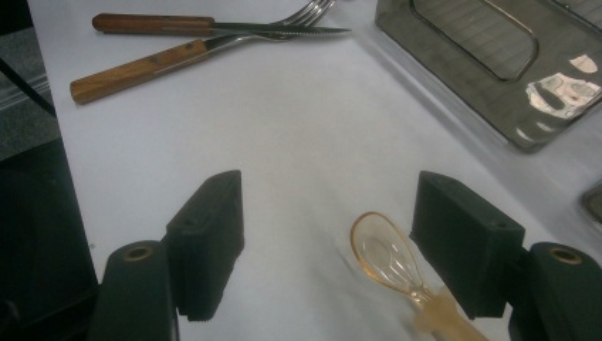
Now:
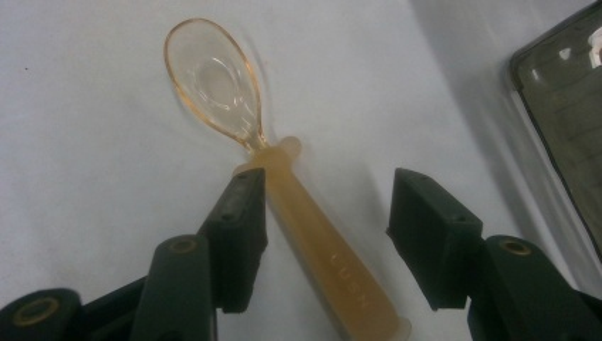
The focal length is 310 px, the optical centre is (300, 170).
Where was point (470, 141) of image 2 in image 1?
hidden
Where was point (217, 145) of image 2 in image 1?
[390, 298]
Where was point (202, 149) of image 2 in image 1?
[379, 304]
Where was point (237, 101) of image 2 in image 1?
[395, 261]
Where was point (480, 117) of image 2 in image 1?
[579, 245]
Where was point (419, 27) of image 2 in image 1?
[504, 188]
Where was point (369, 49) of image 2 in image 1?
hidden
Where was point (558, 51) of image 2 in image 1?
out of view
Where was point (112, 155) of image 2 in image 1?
[313, 319]
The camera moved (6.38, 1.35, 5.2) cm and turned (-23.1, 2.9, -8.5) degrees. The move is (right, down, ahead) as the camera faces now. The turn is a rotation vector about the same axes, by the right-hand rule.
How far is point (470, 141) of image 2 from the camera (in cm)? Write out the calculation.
Same point in image 1: hidden, so can't triangulate
Depth by eye ≈ 12.4 cm
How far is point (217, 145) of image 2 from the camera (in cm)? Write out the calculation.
Same point in image 1: (390, 298)
Lens distortion: small
Without the rotation = (390, 298) rotated by (23.1, -2.9, 8.5) degrees = (357, 176)
Parallax in x = 357 - 217 = 140 px
Pixels from centre = 357 - 300 = 57 px
Depth = (focal length · move right - pixels from centre · move ahead) / parallax = (310 · 6.38 - 57 · 5.2) / 140 = (1977.8 - 296.4) / 140 = 1681.4 / 140 = 12.0 cm
